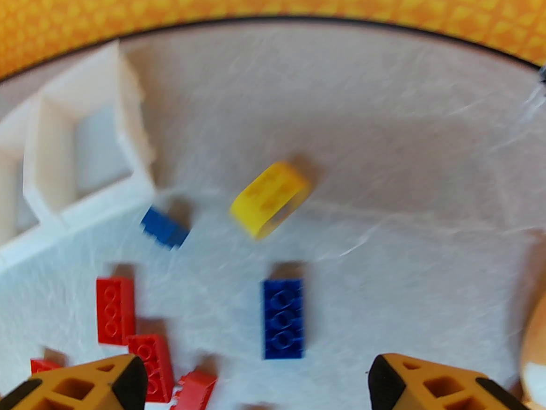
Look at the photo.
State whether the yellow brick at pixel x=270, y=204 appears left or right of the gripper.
right
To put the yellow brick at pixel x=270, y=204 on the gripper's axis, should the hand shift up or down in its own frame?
down
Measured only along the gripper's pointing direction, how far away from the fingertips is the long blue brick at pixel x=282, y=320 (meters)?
0.112 m
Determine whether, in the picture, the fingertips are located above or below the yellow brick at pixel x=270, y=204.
below
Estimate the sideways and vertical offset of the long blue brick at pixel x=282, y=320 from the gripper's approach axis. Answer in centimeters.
right 2.3 cm / down 10.1 cm
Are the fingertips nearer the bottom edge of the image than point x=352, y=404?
no
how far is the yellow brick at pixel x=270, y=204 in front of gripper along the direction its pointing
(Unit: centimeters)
16.0 cm
